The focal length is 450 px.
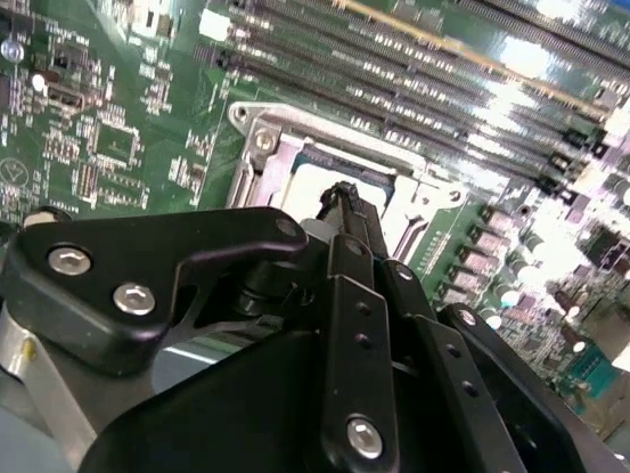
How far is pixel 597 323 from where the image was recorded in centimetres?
21.3

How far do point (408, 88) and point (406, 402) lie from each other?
12.5 centimetres

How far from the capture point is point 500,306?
21.6 centimetres

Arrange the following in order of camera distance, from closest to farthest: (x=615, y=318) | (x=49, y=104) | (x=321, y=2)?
(x=321, y=2) < (x=49, y=104) < (x=615, y=318)

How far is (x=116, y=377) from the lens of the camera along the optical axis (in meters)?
0.07

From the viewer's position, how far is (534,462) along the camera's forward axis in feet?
0.31

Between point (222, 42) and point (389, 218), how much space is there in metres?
0.09

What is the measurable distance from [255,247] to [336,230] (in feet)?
0.14

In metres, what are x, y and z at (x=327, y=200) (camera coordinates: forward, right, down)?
(0.165, 0.005, -0.013)

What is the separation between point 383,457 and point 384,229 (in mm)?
137

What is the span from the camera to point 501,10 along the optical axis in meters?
0.15

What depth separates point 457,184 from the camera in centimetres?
19.0

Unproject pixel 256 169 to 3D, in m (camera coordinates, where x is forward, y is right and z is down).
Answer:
(0.188, -0.024, -0.028)

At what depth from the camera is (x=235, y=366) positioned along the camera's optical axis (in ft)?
0.25

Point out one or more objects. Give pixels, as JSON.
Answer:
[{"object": "cpu", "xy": [321, 188]}]

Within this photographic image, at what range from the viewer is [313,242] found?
12.5cm

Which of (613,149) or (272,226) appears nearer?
(272,226)

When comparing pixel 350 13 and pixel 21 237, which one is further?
pixel 350 13
